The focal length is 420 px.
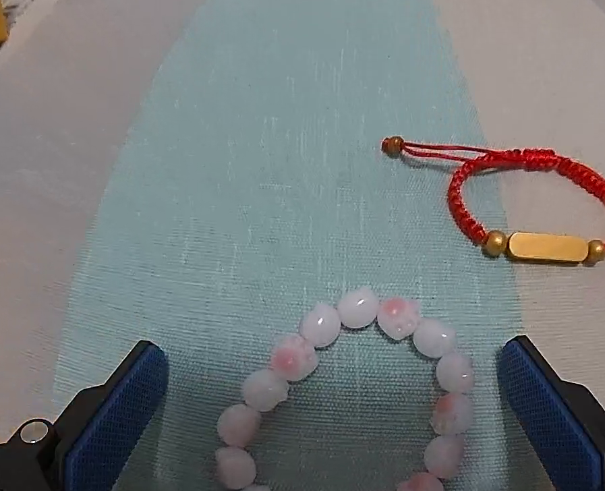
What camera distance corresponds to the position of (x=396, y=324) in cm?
11.4

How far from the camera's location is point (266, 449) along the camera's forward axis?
103 millimetres

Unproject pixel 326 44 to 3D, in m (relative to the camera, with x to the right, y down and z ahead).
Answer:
(0.011, -0.100, 0.189)

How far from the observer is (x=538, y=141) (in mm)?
150

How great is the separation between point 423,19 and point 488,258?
15.1 cm

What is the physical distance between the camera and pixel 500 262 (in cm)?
12.5

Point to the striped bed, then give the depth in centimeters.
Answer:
[308, 73], 17.7 centimeters

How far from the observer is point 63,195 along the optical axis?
15.1 cm

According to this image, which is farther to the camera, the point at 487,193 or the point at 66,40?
the point at 66,40

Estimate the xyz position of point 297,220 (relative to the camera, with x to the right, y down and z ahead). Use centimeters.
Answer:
(-0.2, -0.8, 13.8)

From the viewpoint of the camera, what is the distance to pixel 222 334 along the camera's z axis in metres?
0.121

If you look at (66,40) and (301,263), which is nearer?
(301,263)

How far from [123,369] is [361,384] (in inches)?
2.52

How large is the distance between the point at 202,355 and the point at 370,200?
75 millimetres

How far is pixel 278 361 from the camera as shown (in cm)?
11.1

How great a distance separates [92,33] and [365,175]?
0.685 ft

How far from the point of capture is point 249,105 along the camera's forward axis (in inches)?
6.59

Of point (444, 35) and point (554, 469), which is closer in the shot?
point (554, 469)
